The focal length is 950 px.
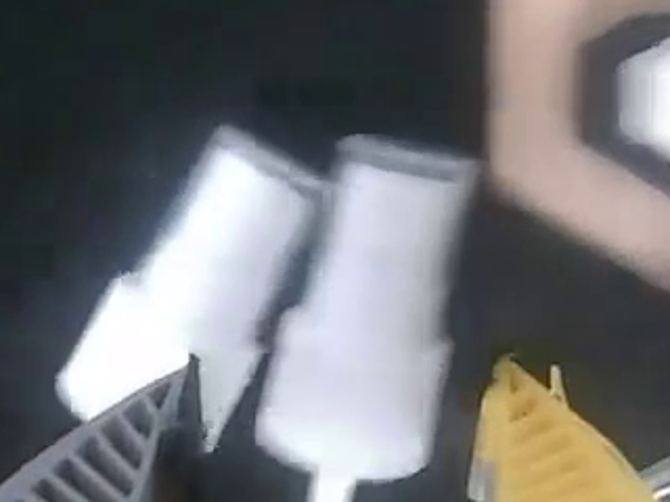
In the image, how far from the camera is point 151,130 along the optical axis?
144 mm

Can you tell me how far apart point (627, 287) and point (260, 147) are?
2.28 inches

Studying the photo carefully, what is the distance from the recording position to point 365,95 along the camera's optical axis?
14.0 centimetres

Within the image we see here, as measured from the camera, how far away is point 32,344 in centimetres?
15.0

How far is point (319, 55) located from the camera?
0.14m

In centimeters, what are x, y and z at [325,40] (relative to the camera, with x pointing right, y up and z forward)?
(-0.1, 3.1, 14.0)

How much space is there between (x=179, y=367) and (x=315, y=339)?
22 millimetres

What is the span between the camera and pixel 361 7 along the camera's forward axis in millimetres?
138

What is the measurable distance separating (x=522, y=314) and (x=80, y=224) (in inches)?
2.72

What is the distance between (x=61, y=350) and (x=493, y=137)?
75mm

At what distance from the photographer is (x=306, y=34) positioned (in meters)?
0.14

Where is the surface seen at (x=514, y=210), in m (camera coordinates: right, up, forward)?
(0.026, 0.006, 0.141)

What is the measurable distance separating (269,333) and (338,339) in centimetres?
1.4

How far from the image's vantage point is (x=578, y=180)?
0.14 meters

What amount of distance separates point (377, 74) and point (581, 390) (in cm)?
5.6

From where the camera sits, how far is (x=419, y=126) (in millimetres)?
140

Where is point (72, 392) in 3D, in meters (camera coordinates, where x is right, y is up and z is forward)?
(-0.041, -0.022, 0.148)

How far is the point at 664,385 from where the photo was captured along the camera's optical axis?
0.469 ft
